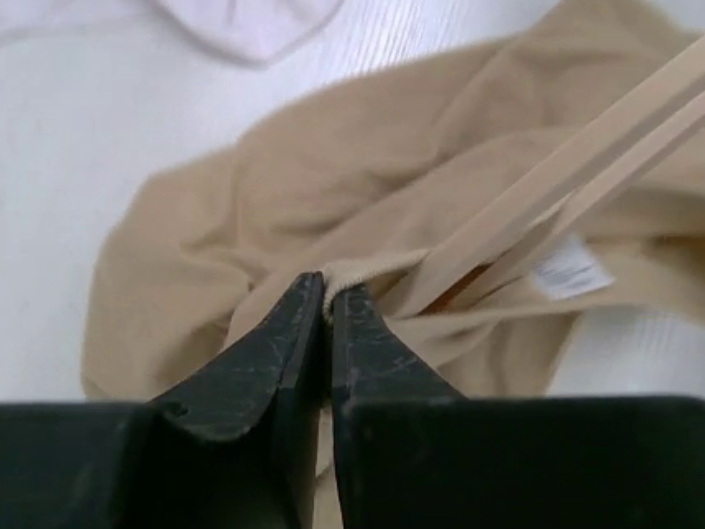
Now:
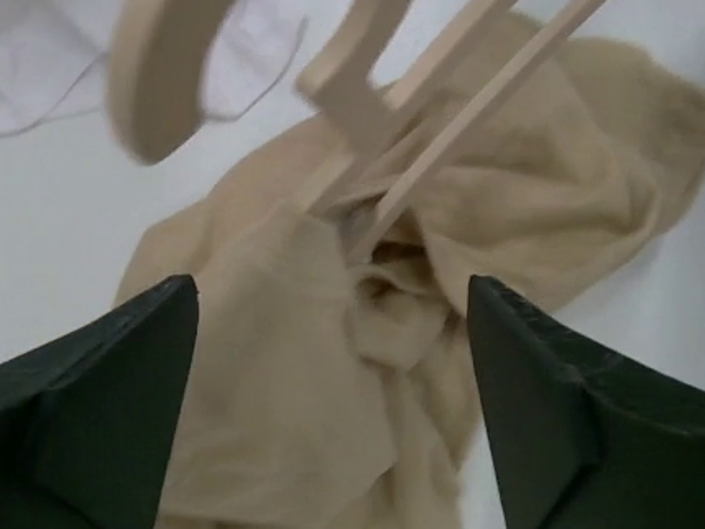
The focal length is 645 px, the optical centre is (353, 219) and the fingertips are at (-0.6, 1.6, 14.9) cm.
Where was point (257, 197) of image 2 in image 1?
[292, 163]
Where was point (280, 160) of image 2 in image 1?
[321, 122]
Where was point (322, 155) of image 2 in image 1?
[374, 121]
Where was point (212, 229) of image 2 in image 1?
[237, 193]
